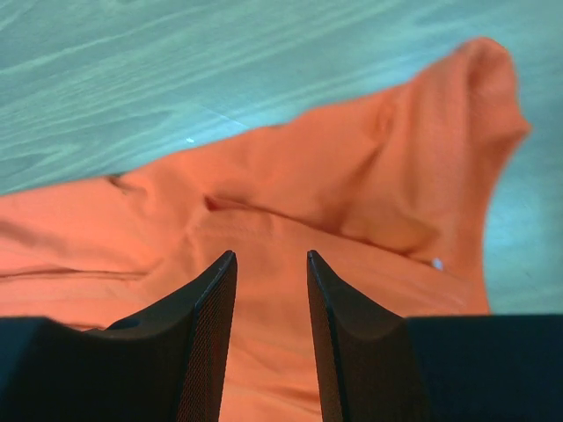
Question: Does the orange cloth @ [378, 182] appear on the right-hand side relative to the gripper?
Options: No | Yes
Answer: Yes

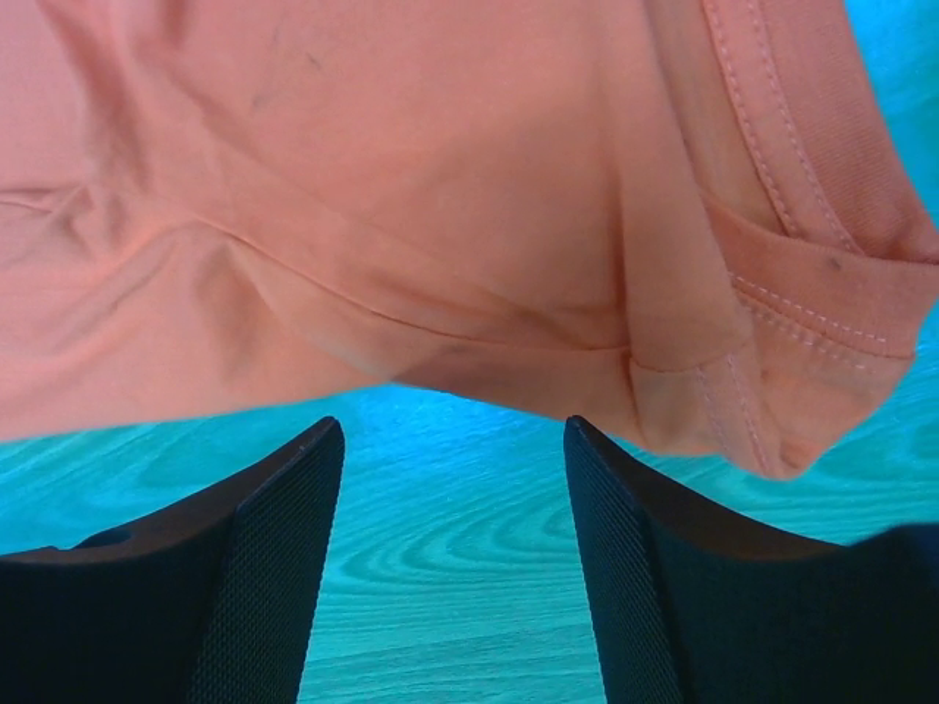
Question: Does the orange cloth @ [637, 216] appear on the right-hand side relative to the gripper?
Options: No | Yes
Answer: Yes

